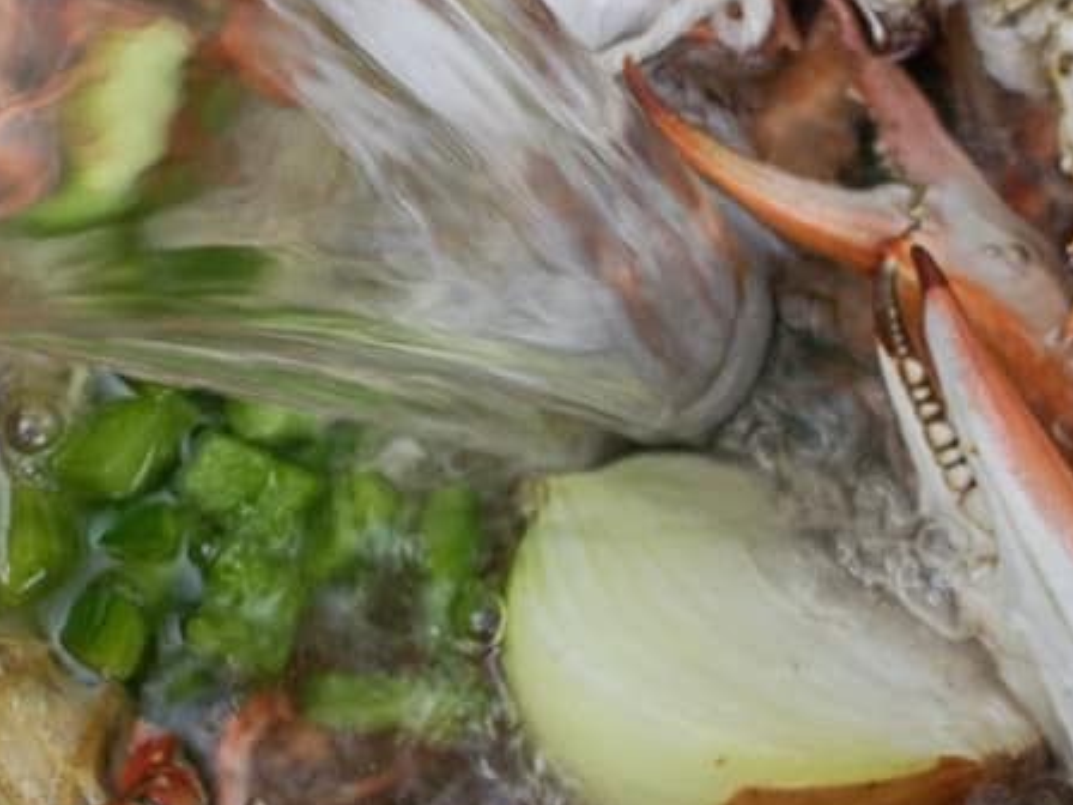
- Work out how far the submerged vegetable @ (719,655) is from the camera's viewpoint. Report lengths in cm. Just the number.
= 46.3
